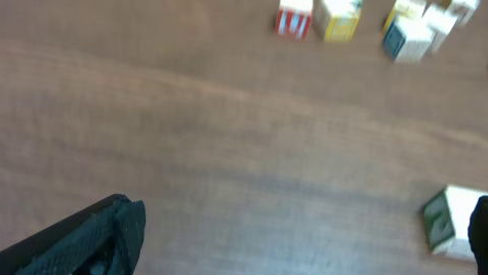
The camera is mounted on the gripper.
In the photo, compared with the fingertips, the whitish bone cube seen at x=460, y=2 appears higher.
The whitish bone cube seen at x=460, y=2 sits 36.7 centimeters from the gripper's fingertips.
